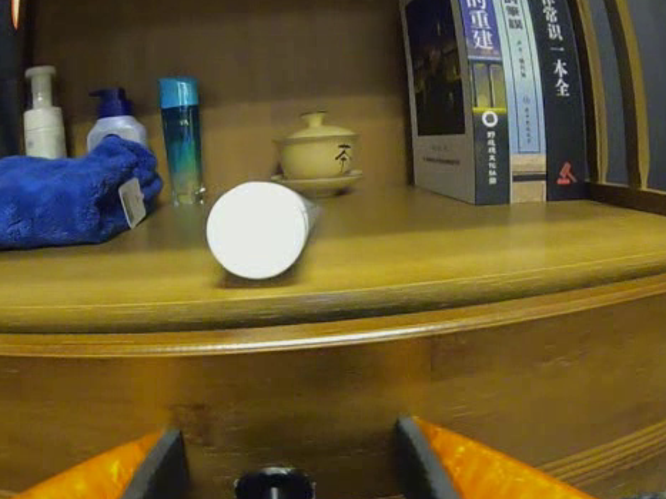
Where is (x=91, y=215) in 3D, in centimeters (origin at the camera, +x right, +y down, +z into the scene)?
(-14.9, -2.4, 26.2)

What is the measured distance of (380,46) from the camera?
0.489 m

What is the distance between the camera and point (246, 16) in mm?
463

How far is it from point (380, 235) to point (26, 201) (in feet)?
0.729

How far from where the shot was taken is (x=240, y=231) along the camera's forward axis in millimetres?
171

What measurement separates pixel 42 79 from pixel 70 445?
1.510 feet

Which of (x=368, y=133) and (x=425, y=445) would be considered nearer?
(x=425, y=445)

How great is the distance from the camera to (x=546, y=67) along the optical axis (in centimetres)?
32.9

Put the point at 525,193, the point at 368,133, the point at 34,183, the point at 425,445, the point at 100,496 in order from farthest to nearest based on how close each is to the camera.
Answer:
the point at 368,133
the point at 525,193
the point at 34,183
the point at 425,445
the point at 100,496

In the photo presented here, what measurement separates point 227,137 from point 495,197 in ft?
0.985

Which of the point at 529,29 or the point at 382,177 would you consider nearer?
the point at 529,29

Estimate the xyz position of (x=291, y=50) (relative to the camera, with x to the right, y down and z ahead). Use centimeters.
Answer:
(-4.1, -25.6, 48.1)

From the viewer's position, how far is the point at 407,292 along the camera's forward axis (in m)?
0.162

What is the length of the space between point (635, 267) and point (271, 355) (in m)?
0.161

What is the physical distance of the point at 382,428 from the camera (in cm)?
15.2

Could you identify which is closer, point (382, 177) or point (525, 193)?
point (525, 193)

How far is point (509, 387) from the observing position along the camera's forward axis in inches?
6.19

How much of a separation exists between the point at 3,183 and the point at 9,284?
127 mm

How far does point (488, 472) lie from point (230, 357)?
0.286 ft

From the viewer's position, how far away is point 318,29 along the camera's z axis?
477 millimetres

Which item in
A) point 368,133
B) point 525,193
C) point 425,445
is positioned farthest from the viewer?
point 368,133

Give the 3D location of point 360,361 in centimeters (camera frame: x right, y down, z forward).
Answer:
(0.9, 4.1, 14.5)

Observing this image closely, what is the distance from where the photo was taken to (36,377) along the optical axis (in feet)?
0.436
